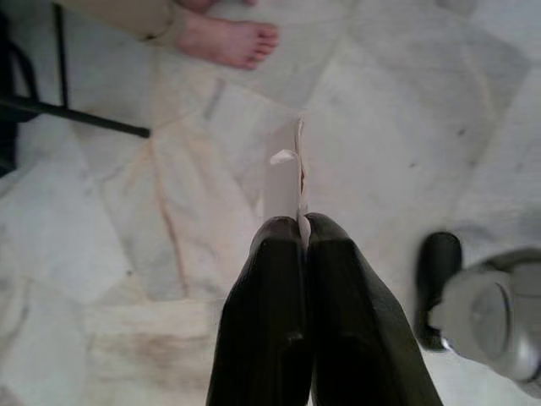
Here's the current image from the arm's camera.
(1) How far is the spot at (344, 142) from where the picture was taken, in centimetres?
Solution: Roughly 64.1 cm.
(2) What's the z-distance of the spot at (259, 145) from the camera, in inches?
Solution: Its depth is about 27.3 in.
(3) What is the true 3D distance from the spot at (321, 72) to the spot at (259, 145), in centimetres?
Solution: My estimate is 18.5 cm.
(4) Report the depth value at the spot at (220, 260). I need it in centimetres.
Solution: Somewhere near 71.0 cm.
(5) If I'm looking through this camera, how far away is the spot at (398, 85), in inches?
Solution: About 24.4 in from the camera.
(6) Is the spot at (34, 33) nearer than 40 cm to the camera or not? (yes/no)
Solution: No
